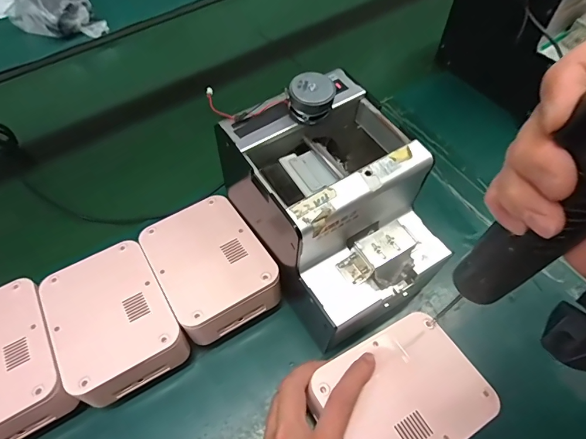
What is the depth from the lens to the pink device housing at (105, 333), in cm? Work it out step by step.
Opposite edges: (75, 263), (137, 388)
Actual span parallel to the image plane ≈ 13.1 cm
Span in pixels = √((137 − 75)² + (388 − 263)²) = 140 px
Focal length ≈ 390 px
Depth = focal length × actual span ÷ span in pixels = 390 × 13.1 ÷ 140 = 36.5 cm
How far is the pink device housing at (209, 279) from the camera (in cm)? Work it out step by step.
Opposite edges: (183, 209), (244, 324)
Actual span parallel to the image plane ≈ 12.4 cm
Span in pixels = √((244 − 183)² + (324 − 209)²) = 130 px
Depth = focal length × actual span ÷ span in pixels = 390 × 12.4 ÷ 130 = 37.2 cm
